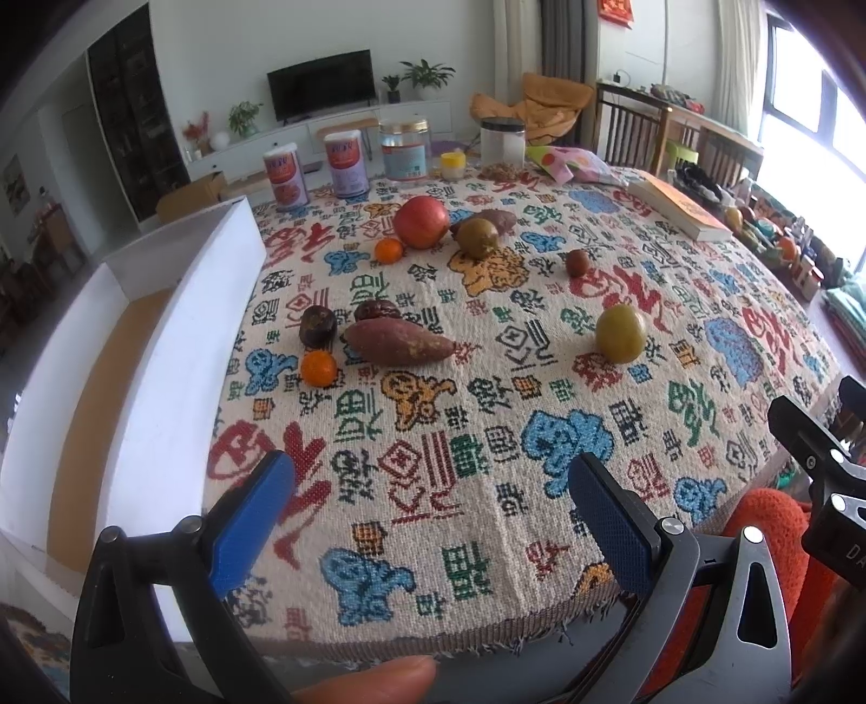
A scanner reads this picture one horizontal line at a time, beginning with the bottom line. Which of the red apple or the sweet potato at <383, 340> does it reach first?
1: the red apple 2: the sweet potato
2
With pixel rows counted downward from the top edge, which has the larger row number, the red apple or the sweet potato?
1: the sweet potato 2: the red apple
1
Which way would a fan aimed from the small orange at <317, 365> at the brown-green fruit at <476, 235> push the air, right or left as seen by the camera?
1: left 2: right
2
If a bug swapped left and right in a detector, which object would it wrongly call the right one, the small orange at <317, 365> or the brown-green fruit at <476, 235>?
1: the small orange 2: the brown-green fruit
1
